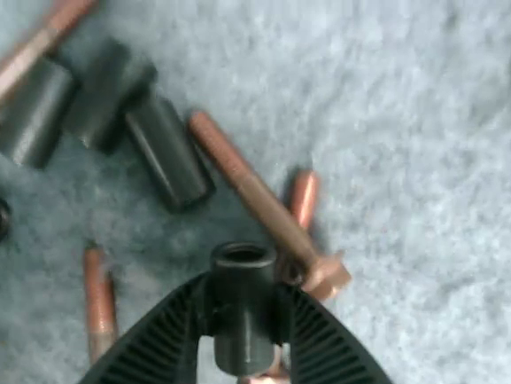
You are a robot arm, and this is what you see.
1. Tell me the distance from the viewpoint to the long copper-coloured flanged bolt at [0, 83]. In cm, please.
Estimated at 13.4 cm.
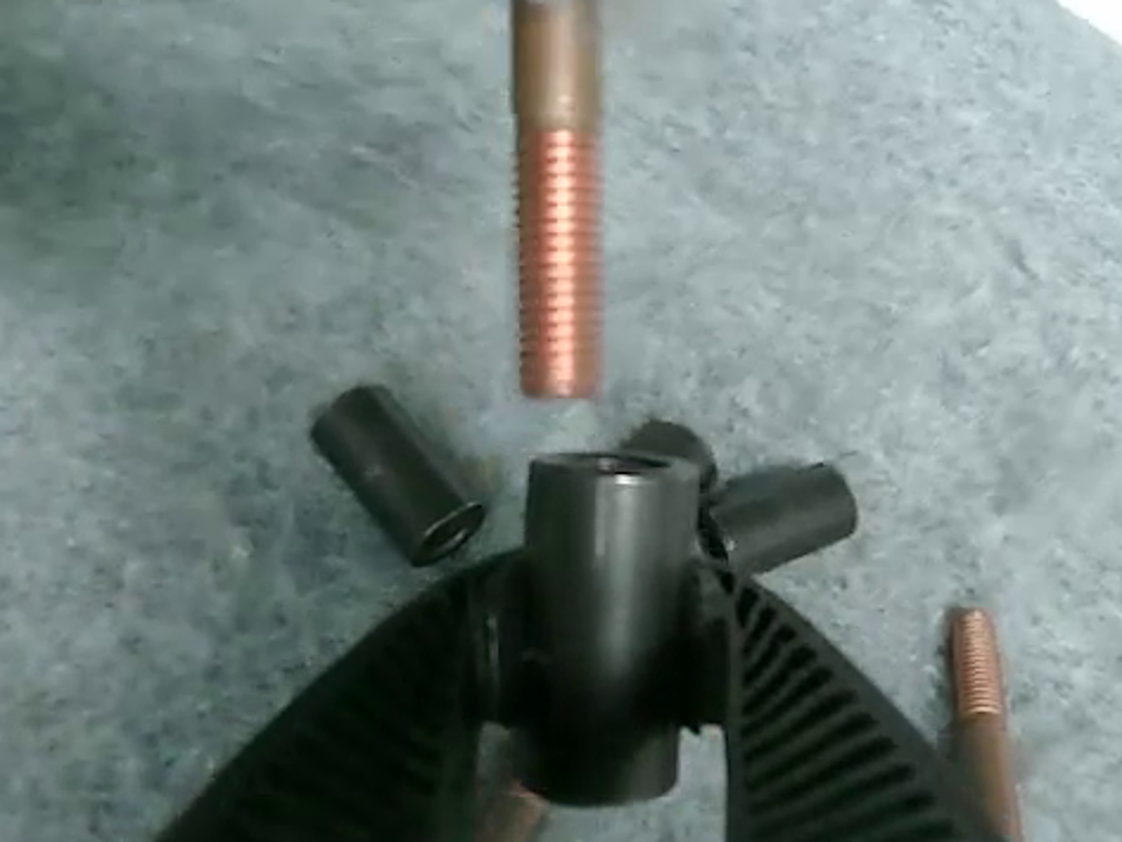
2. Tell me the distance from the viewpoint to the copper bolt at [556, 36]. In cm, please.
Estimated at 11.2 cm.
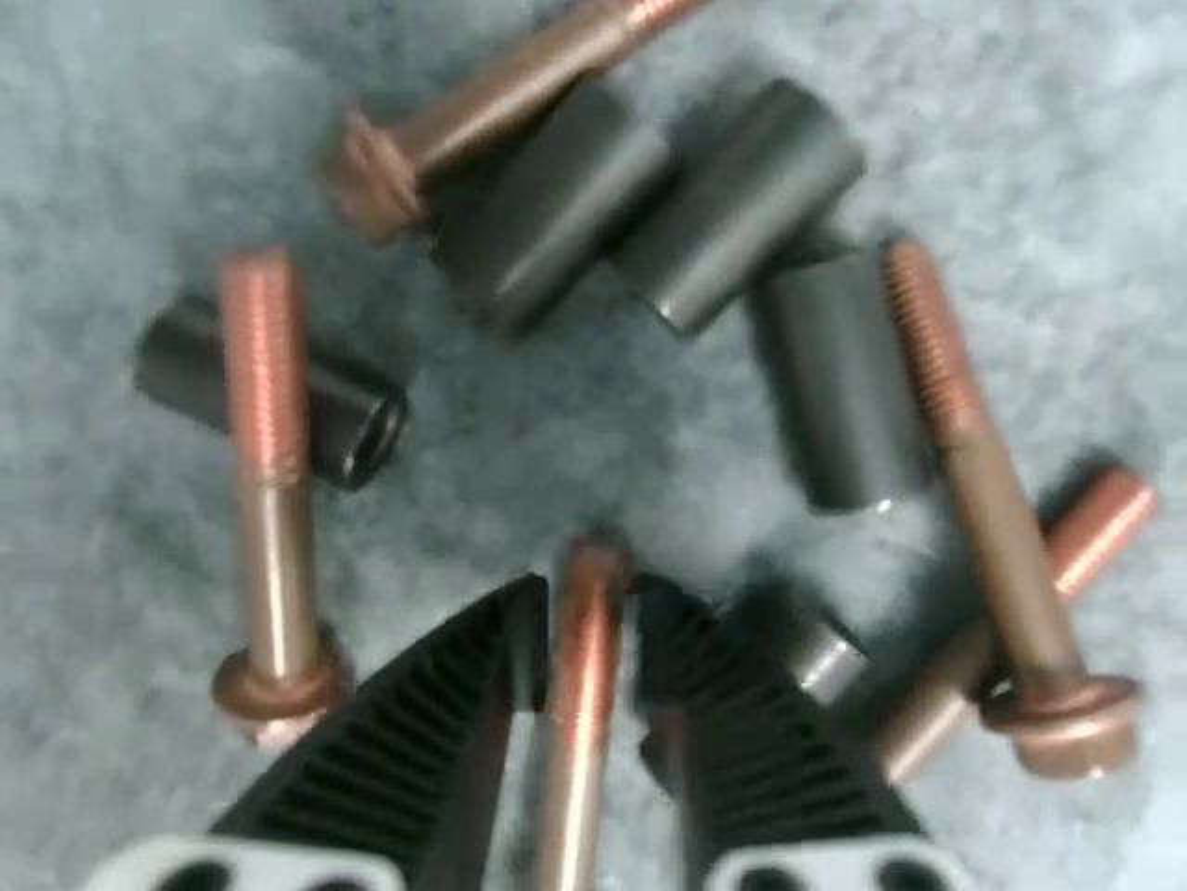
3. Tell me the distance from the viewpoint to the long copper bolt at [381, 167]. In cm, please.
Estimated at 11.2 cm.
